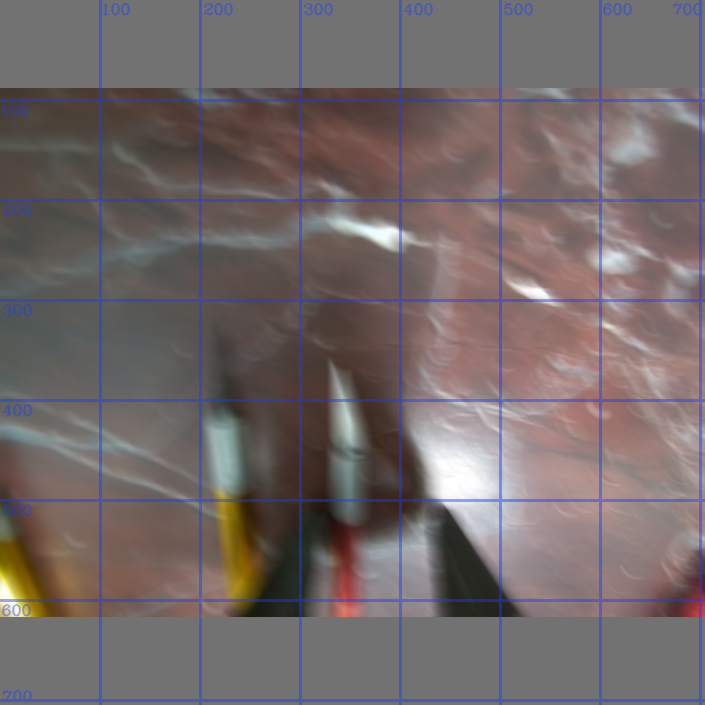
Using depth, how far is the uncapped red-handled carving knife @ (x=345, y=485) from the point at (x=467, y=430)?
4.3 cm
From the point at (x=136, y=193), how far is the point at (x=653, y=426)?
17.8 cm
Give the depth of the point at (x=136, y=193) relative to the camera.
8.0 cm
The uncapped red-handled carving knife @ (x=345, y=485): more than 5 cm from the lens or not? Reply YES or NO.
YES
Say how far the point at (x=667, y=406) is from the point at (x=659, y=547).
5.6 cm
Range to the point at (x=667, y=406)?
9.8 cm
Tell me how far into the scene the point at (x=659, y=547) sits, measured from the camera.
10.8 cm
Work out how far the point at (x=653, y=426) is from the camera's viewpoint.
9.9 cm
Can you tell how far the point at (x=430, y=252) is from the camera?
8.6 cm
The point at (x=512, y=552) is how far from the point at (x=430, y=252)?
10.5 cm
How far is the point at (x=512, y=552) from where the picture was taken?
10.5 cm
